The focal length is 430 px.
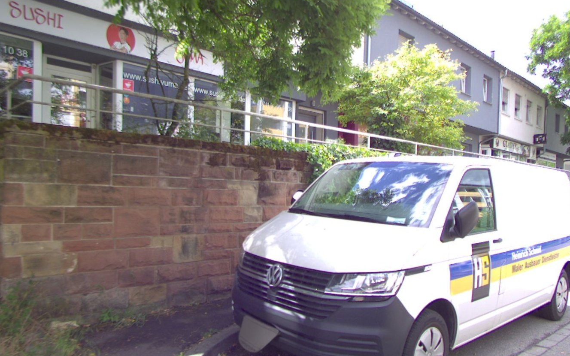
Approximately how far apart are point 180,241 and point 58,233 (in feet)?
4.30

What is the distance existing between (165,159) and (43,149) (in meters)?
1.22

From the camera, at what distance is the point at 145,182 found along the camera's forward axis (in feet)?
14.8

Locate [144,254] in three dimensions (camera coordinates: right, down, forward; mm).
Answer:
(-1507, 796, 4482)

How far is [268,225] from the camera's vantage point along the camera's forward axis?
4088 mm

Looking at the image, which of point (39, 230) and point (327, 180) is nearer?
point (39, 230)

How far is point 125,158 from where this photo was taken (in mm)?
4372

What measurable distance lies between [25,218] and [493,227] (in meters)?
4.33

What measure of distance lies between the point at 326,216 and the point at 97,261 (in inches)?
90.7

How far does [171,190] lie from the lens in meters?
4.74

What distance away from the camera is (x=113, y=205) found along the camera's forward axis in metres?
4.30

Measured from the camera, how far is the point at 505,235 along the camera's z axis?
416 centimetres

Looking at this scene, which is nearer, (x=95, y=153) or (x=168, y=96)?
(x=95, y=153)

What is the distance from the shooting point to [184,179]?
190 inches

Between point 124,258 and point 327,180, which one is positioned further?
point 327,180

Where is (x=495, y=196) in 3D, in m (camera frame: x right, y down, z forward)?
(2.02, 0.18, 4.18)

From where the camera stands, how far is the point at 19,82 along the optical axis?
13.5 ft

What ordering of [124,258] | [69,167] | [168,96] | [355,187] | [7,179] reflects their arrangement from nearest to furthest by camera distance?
[7,179], [69,167], [124,258], [355,187], [168,96]

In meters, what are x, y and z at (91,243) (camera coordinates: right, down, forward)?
(-1.92, 0.62, 4.12)

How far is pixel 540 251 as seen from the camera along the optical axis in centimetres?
473

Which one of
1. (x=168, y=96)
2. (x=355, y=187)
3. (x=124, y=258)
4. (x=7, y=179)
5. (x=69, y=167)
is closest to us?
(x=7, y=179)

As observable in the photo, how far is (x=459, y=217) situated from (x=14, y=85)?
14.4ft

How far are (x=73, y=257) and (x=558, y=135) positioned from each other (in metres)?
32.0
